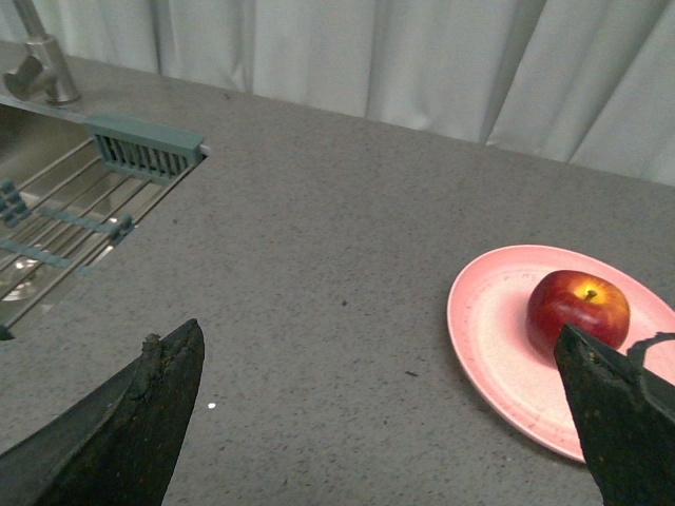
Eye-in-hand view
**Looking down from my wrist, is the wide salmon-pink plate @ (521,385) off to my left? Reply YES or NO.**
NO

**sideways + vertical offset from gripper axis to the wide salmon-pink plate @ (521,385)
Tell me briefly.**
Shift 14.7 cm right and 20.5 cm down.

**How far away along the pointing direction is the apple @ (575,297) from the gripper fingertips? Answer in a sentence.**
To be level with the apple @ (575,297), the gripper must still advance 20.1 cm.

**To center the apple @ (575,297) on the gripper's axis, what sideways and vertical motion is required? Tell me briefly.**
It's 18.5 cm right and 13.1 cm down.

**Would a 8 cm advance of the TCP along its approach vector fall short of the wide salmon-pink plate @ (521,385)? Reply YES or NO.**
YES

